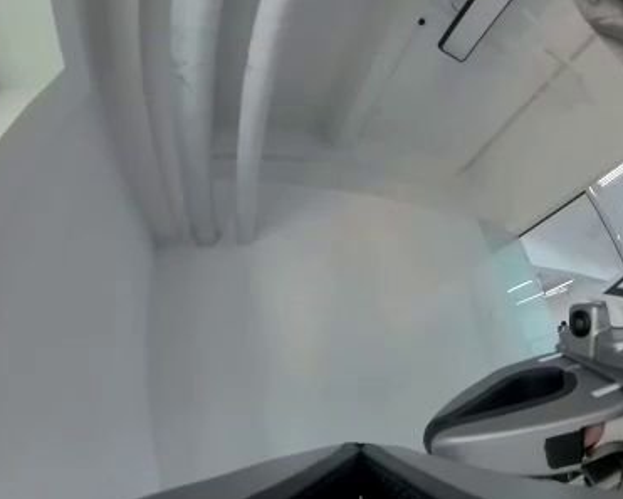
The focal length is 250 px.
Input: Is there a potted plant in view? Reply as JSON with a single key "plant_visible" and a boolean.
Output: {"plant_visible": false}
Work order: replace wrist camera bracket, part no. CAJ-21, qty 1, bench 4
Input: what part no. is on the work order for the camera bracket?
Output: The part number on the work order is CAJ-21.
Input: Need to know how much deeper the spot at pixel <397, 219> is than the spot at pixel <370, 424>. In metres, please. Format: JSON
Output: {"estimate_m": 0.77}
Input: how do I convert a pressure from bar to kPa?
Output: Multiply the value in bar by 100 to get kPa.
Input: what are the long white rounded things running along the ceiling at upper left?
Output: Pipes or ducts
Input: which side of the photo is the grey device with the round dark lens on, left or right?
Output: The right side
